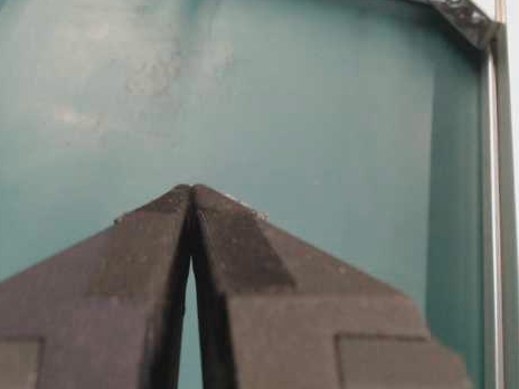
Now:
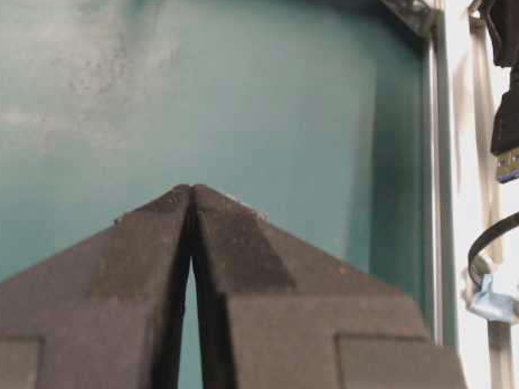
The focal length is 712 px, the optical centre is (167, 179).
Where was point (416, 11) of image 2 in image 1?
[475, 23]
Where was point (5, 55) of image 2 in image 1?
[60, 54]
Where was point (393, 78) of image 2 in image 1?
[450, 90]
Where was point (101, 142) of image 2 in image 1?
[156, 145]
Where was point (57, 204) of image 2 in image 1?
[112, 205]
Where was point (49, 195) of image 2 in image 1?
[104, 196]
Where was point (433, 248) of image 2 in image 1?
[493, 264]
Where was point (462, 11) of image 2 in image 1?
out of view
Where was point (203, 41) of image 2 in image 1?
[258, 47]
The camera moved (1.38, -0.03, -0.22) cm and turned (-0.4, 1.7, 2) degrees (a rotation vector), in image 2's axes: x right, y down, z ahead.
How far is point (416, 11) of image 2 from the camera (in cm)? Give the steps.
Same point in image 1: (475, 23)
Lens distortion: small
Corrected for the turn = (475, 23) rotated by (0.4, -1.7, -2) degrees = (445, 10)
Parallax in x = 445 − 416 = 29 px
Pixels from centre = 445 − 167 = 278 px
Depth = (focal length × move right − pixels from centre × move ahead) / parallax = (712 × 1.38 − 278 × (-0.22)) / 29 = (982.56 − (-61.16)) / 29 = 1043.72 / 29 = 36.0 cm
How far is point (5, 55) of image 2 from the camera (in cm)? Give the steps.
Same point in image 1: (60, 54)
Lens distortion: small
Corrected for the turn = (60, 54) rotated by (0.4, -1.7, -2) degrees = (34, 52)
Parallax in x = 34 − 5 = 29 px
Pixels from centre = 34 − 167 = -133 px
Depth = (focal length × move right − pixels from centre × move ahead) / parallax = (712 × 1.38 − (-133) × (-0.22)) / 29 = (982.56 − 29.26) / 29 = 953.3 / 29 = 32.9 cm
